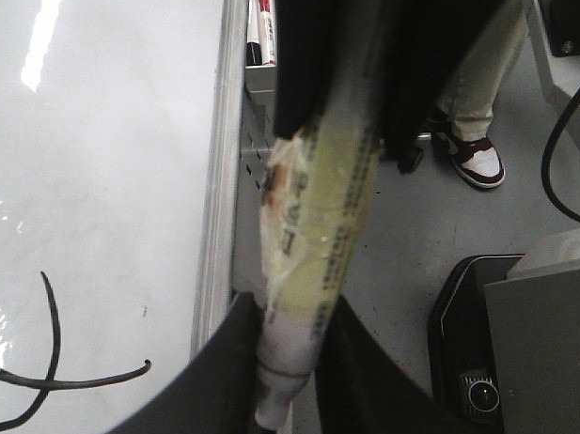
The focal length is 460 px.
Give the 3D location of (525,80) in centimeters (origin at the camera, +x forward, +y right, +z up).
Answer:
(121.2, 61.7, 35.9)

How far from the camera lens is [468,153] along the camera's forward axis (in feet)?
3.565

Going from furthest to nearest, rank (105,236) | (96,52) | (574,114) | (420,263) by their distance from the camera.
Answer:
(420,263), (574,114), (96,52), (105,236)

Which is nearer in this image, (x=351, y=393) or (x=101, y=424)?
(x=351, y=393)

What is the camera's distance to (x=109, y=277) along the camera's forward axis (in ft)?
0.723

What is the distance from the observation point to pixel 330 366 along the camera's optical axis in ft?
0.310

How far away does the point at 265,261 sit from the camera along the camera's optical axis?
101 millimetres

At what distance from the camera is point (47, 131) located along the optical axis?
0.217 m

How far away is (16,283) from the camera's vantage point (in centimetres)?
19.5

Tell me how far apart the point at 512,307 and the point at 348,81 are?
75.1cm

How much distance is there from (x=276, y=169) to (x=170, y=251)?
0.161 metres

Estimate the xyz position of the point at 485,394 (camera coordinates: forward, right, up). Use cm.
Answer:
(77.5, 31.8, -28.8)

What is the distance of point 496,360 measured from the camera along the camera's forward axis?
0.788 metres

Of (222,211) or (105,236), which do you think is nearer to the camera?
(105,236)

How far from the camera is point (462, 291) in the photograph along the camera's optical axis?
92.1 centimetres

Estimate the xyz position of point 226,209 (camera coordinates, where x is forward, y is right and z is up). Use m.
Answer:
(0.269, -0.037, 0.005)

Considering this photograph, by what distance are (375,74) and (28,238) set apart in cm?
17.9

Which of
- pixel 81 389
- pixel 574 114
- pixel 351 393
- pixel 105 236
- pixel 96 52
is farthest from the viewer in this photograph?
pixel 574 114

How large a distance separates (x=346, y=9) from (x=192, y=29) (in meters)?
0.241

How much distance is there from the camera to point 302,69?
7.8 cm

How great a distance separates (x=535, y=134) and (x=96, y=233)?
3.881 feet

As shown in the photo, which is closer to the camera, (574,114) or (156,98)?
(156,98)

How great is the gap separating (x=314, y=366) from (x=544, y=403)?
0.680m
